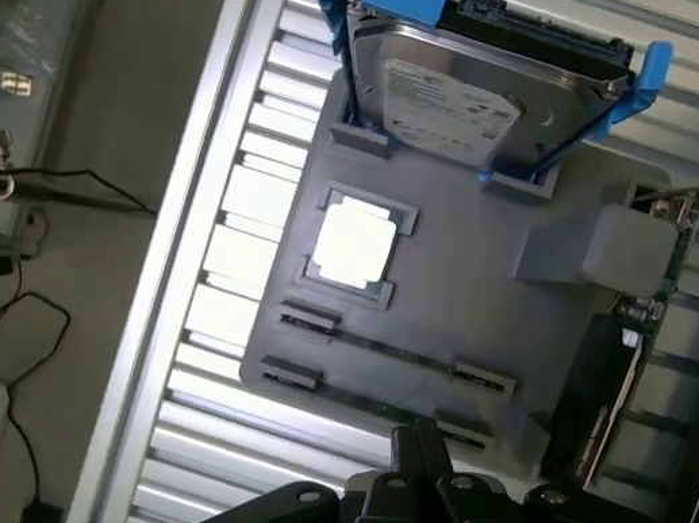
- what depth is pixel (72, 4) at
(Unit: centimetres)
- 107.7 cm
- I want to know how far pixel (77, 196) is from the camera. (Unit: centimetres)
- 53.1 cm
- Please tell me the depth of pixel (58, 50) as seen from the camera. (Unit: centimetres)
- 107.7 cm
- Tell me how far into the scene pixel (630, 226) sits, measured from the camera. (Unit: centimetres)
- 18.5 cm
